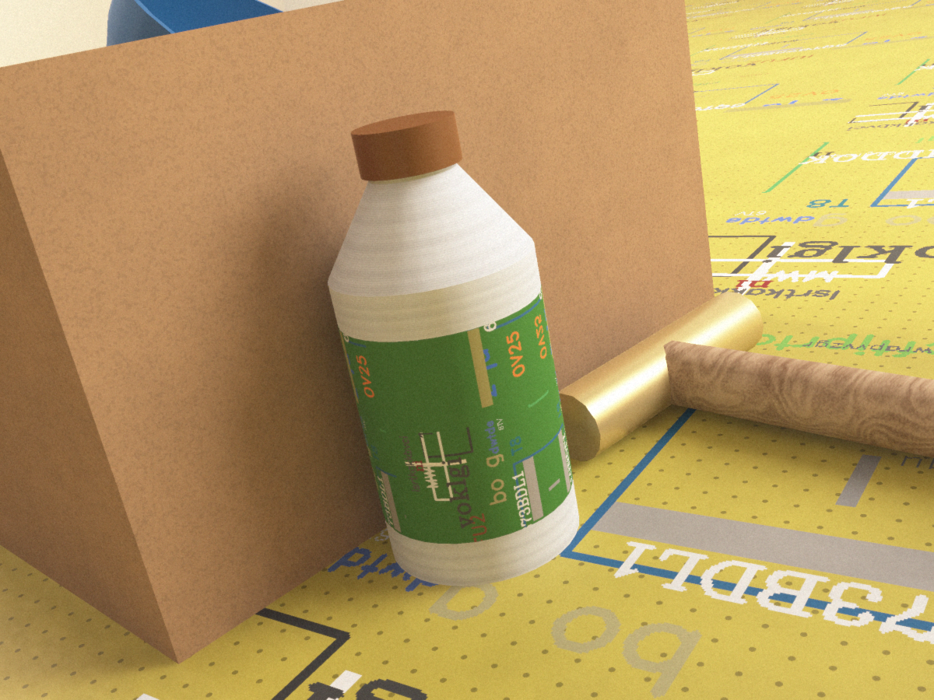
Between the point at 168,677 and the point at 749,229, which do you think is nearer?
the point at 168,677

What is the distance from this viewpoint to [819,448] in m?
0.339

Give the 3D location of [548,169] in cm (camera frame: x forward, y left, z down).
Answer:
(38.0, -3.1, -6.9)

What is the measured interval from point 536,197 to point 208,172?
0.460 ft

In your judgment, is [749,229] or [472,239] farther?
[749,229]

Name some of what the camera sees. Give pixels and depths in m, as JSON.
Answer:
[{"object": "bottle", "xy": [451, 363], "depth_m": 0.275}]

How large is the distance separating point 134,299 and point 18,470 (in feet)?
0.334

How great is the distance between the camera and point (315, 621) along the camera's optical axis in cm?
29.8

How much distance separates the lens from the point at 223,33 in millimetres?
276

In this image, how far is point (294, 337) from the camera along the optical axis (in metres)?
0.305

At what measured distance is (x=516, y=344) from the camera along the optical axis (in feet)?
0.923

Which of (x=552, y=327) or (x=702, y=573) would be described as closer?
(x=702, y=573)

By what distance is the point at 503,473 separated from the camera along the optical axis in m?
0.289

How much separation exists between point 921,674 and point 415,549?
5.61 inches

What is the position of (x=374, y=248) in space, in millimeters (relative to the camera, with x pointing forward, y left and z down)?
(275, 26, -28)

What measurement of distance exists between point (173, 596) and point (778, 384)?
0.209m

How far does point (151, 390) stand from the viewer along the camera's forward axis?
0.897 feet

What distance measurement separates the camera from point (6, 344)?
28.9 centimetres
